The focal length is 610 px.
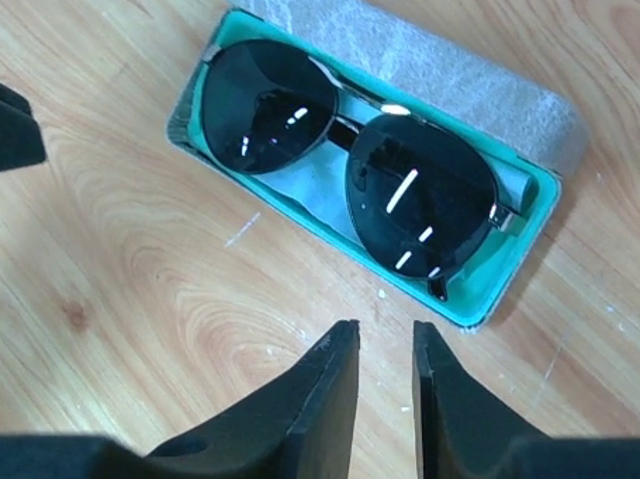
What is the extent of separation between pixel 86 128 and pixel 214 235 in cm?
9.2

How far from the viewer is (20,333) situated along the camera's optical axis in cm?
33.4

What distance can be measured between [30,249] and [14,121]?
17.5 cm

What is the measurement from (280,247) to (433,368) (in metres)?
0.169

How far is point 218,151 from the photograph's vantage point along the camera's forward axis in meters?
0.259

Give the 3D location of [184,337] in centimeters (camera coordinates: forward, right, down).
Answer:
(29.0, -6.1, 4.6)

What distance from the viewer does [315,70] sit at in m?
0.237

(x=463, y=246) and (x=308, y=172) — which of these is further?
(x=308, y=172)

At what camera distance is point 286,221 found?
268 mm

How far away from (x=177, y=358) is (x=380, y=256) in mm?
119

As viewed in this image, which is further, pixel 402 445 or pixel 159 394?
pixel 159 394

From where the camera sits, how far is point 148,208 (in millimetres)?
301

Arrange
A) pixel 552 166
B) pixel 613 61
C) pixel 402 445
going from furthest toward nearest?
1. pixel 402 445
2. pixel 613 61
3. pixel 552 166

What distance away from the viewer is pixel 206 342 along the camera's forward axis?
285 mm

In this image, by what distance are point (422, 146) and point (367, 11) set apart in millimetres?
70

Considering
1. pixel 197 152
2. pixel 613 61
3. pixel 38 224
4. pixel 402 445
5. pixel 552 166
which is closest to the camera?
pixel 552 166

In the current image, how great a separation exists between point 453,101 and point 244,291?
15.4 centimetres

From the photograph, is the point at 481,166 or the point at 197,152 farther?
the point at 197,152

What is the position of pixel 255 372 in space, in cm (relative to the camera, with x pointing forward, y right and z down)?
(27.3, -2.8, 5.9)

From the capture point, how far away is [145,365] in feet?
0.981

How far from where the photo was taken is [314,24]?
0.169 metres

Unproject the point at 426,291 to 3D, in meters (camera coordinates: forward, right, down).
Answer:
(0.223, 0.040, 0.020)

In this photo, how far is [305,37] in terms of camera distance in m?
0.170
